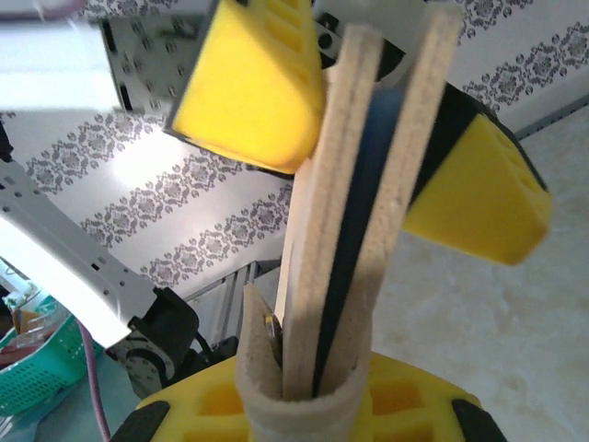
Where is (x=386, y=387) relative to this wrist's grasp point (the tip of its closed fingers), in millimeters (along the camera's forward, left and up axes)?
(-25, -17, 5)

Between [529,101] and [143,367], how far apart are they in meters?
0.710

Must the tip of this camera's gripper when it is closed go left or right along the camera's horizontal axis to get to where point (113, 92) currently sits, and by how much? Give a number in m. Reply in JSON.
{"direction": "left", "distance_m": 0.115}

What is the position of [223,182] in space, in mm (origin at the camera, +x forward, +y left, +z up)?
(654, 129, 76)

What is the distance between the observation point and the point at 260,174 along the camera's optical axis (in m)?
0.651

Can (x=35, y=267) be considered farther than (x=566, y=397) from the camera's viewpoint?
Yes

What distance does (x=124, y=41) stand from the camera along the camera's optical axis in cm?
20.9

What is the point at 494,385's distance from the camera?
0.920ft

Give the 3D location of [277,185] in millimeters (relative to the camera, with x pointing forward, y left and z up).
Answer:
(661, 31, 72)

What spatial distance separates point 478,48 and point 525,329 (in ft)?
1.575

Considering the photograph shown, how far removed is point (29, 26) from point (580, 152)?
59.3 centimetres

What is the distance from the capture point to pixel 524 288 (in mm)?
340

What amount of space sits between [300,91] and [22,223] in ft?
1.117

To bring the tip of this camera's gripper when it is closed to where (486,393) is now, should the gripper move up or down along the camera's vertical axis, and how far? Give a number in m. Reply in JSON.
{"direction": "down", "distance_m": 0.096}

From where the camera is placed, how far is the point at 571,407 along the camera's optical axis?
9.56 inches

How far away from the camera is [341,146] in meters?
0.056

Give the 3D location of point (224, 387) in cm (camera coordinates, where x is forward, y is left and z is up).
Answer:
(7.0, 1.4, -3.2)

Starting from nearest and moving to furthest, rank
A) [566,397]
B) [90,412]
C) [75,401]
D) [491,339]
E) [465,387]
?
[566,397]
[465,387]
[491,339]
[90,412]
[75,401]

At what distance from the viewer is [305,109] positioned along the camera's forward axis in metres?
0.073

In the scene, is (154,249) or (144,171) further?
(154,249)

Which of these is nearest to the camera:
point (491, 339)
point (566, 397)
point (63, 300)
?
point (566, 397)

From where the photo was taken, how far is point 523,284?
1.129 ft

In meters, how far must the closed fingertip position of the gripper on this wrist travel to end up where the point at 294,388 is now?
0.033

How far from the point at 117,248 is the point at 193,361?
37.7cm

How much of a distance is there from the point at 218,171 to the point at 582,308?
1.763 ft

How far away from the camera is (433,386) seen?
0.222 ft
